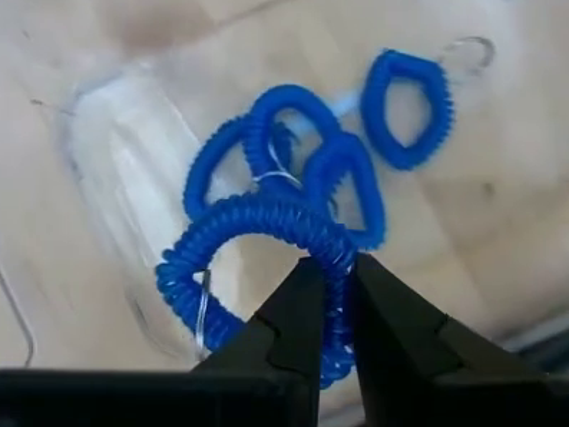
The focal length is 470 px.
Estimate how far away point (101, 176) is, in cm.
22.5
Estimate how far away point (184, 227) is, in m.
0.23
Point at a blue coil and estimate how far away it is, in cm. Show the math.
Pixel: (396, 65)
Opposite edges: (391, 164), (421, 59)
Span in the image = sqrt((421 - 391)**2 + (164 - 59)**2) = 109 px
Actual span ~ 5.0 cm
Depth = focal length * actual span / span in the image = 470 * 5.0 / 109 = 21.6 cm
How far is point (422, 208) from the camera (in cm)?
22.9
